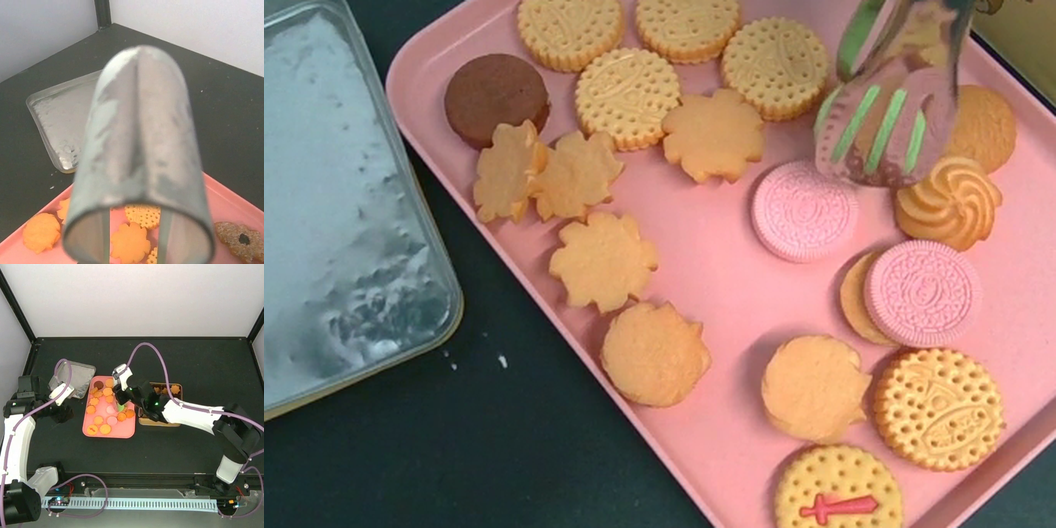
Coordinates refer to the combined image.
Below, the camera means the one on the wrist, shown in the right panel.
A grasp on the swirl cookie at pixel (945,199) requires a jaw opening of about 4.0 cm.
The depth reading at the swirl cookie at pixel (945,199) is 26.8 cm.
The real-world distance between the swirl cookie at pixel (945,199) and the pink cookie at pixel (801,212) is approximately 5.7 cm.
